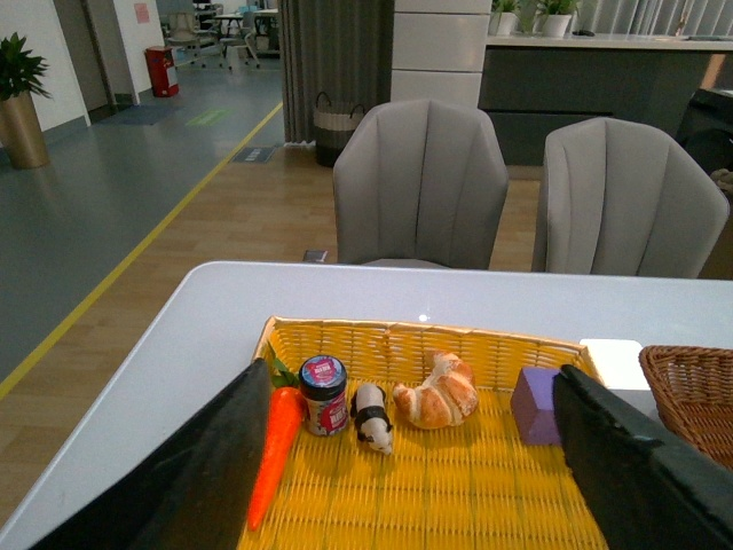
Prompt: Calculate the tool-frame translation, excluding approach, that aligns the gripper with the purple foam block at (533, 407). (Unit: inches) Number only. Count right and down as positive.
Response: [+6.3, +10.6]

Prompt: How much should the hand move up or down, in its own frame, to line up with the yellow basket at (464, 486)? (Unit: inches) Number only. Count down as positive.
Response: +12.8

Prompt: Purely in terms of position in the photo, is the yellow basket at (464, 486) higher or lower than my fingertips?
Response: lower

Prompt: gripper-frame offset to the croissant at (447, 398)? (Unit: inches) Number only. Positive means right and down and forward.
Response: [+3.0, +10.8, +10.9]

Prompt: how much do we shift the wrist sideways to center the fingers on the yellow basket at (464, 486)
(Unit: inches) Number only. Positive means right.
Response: +3.5

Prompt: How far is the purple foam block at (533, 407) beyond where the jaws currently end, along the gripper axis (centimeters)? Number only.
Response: 25.7

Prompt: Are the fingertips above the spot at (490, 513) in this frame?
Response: yes

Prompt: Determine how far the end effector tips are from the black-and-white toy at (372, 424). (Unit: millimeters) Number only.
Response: 373

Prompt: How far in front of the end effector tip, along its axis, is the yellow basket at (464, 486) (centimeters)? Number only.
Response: 20.6

